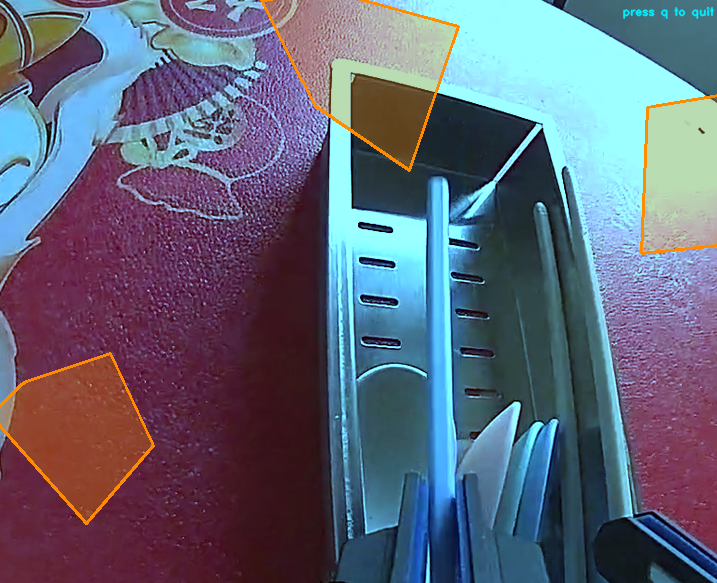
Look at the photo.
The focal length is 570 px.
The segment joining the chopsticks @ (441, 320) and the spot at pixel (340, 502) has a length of 5.1 cm.
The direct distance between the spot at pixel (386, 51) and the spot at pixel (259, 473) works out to 21.8 cm.
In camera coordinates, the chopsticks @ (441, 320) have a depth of 14.4 cm.
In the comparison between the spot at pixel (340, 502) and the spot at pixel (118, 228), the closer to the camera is the spot at pixel (340, 502).
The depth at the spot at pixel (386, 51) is 28.1 cm.
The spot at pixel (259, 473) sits 16.4 cm from the camera.
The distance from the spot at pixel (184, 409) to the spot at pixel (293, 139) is 12.0 cm.
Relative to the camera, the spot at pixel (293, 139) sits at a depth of 23.2 cm.
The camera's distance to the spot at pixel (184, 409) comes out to 16.7 cm.
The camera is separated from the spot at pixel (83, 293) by 17.4 cm.
